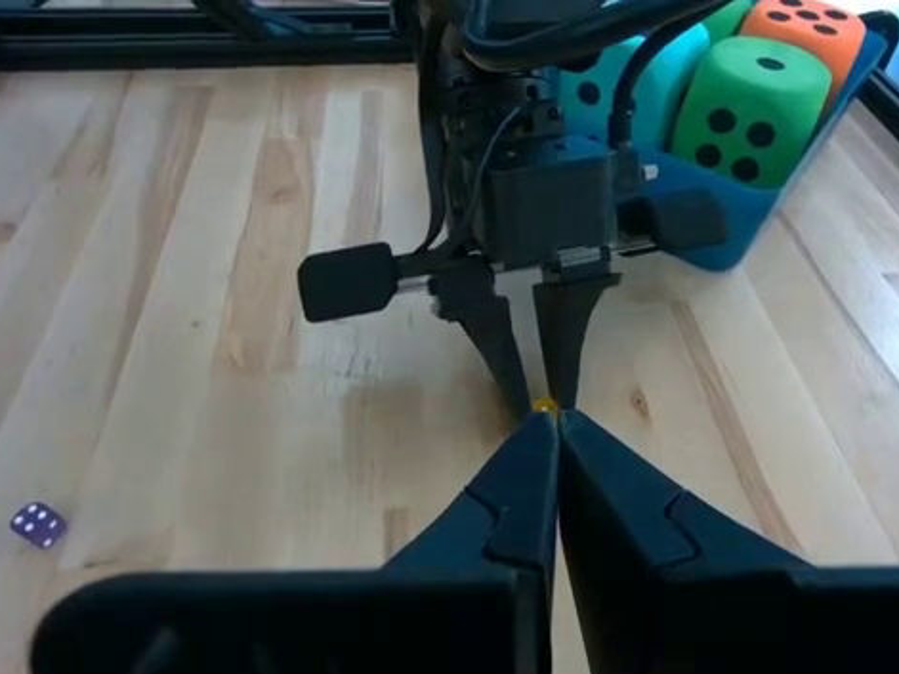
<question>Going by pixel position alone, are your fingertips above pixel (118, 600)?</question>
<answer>yes</answer>
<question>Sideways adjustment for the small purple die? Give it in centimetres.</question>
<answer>left by 20.0 centimeters</answer>
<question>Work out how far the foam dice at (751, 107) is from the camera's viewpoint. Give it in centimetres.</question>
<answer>37.1 centimeters</answer>
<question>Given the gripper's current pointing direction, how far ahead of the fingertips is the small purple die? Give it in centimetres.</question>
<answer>11.1 centimeters</answer>
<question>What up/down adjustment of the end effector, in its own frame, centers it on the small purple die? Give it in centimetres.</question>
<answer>down by 10.1 centimeters</answer>
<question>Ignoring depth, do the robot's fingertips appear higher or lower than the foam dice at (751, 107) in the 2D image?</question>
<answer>lower</answer>
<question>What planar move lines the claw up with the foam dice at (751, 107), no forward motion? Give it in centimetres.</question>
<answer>right by 13.5 centimeters, then up by 5.6 centimeters</answer>
